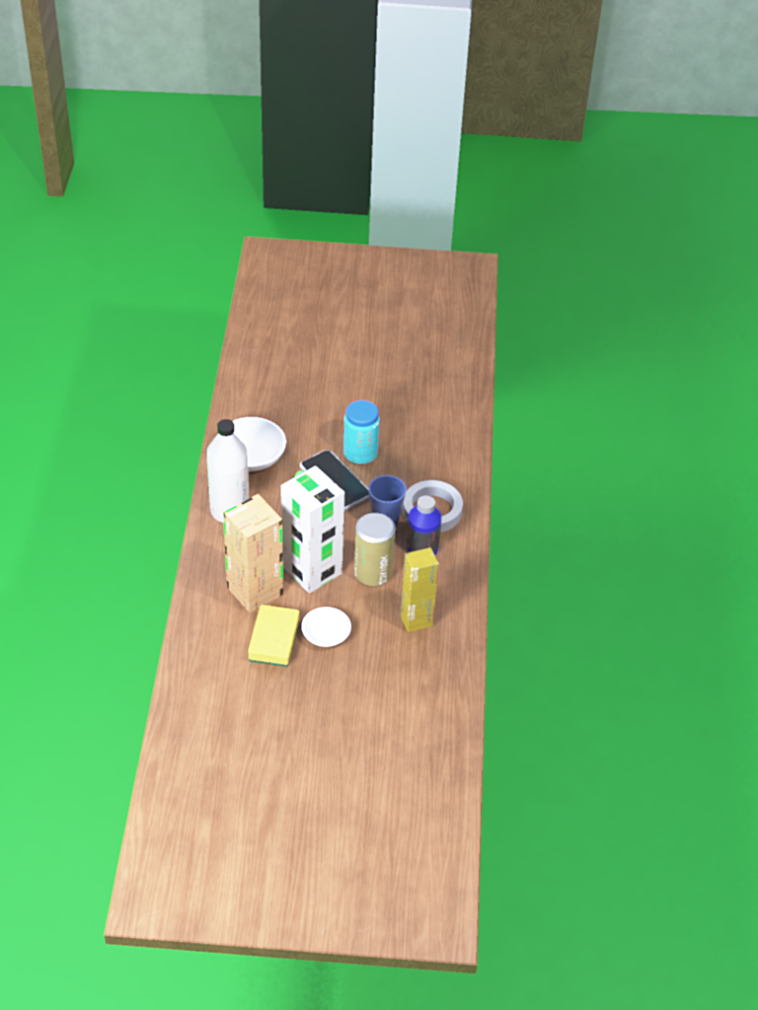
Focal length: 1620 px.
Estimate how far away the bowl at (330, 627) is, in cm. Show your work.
True span ≈ 7.9 cm
Endpoints: (302, 627), (349, 627)
Span in the image = 349 − 302 = 47 px
Distance = focal length × true span / span in the image = 1620 × 7.9 / 47 = 272.3 cm
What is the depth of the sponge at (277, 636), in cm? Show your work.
True span ≈ 6.8 cm
Endpoints: (254, 631), (293, 640)
Span in the image = √((293 − 254)² + (640 − 631)²) = 40 px
Distance = focal length × true span / span in the image = 1620 × 6.8 / 40 = 275.4 cm
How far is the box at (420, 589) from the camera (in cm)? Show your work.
True span ≈ 5.5 cm
Endpoints: (402, 588), (436, 591)
Span in the image = √((436 − 402)² + (591 − 588)²) = 34 px
Distance = focal length × true span / span in the image = 1620 × 5.5 / 34 = 262.1 cm
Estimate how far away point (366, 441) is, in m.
2.95
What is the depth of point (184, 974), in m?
3.21
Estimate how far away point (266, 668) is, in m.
2.67
